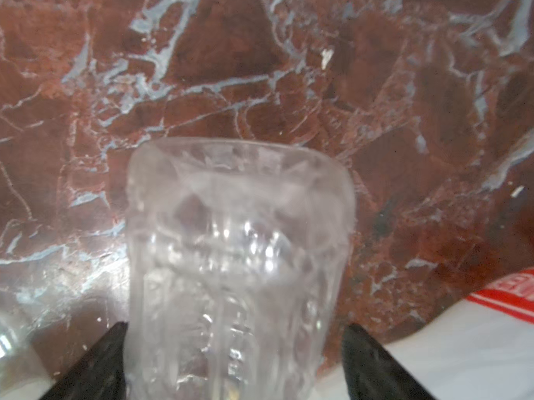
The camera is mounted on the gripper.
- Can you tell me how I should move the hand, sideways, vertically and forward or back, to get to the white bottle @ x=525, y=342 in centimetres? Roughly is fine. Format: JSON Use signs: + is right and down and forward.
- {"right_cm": 10, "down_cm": 0, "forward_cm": 0}
